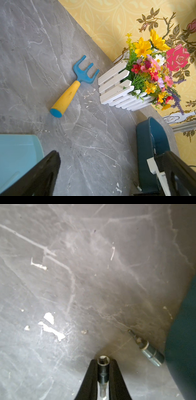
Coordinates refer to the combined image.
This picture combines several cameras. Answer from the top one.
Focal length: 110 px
How far away from the fingertips is the storage box at 150,144? Give it in centimetres. No need to be exact. Answer in JSON. -> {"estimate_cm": 30}
